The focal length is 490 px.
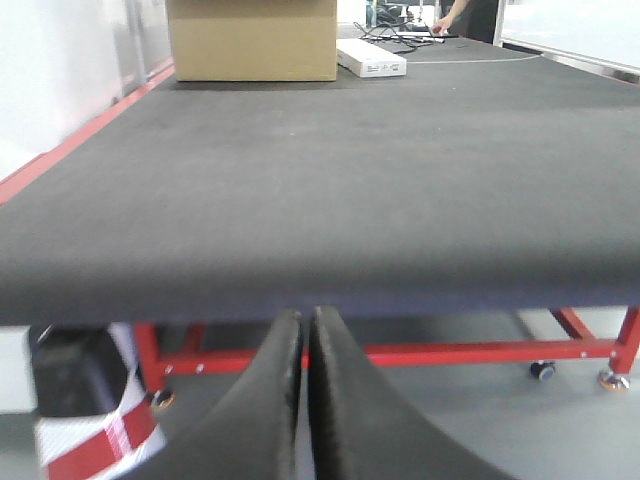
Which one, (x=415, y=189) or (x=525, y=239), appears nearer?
(x=525, y=239)

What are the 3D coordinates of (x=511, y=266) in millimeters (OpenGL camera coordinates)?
(217, -52, -528)

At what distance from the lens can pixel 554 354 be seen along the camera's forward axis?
1.362 m

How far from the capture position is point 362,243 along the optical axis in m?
0.551

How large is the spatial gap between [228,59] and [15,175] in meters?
0.785

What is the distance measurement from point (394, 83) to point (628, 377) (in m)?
1.086

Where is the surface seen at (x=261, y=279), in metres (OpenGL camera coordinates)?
(-0.049, -0.065, -0.521)

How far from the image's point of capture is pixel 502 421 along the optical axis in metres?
1.290

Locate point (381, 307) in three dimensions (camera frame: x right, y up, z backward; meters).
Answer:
(0.078, -0.095, -0.522)

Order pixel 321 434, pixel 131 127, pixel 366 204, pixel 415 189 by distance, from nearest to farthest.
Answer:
pixel 321 434
pixel 366 204
pixel 415 189
pixel 131 127

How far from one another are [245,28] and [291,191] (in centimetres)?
84.2

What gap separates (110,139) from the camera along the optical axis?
2.545 feet

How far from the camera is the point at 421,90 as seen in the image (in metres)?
1.281

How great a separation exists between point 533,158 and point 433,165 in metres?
0.164

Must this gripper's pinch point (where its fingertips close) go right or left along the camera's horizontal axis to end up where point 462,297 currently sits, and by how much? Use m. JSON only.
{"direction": "right", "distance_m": 0.163}

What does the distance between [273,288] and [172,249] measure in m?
0.117

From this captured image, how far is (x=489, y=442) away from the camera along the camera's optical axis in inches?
48.44

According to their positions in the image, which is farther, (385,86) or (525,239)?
(385,86)

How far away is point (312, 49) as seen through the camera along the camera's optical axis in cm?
137.8

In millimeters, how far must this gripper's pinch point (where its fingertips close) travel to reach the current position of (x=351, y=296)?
403

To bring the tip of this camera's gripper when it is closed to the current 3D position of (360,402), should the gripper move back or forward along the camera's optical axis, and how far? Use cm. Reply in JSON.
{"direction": "back", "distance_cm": 4.3}

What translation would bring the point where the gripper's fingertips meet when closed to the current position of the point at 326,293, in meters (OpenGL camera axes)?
(0.019, -0.049, -0.396)

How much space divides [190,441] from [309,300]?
0.454 metres

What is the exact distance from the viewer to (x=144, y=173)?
0.638 m

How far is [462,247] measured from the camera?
1.780ft

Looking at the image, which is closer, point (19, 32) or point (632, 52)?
point (19, 32)

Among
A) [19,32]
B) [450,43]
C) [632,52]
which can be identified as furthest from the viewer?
[450,43]
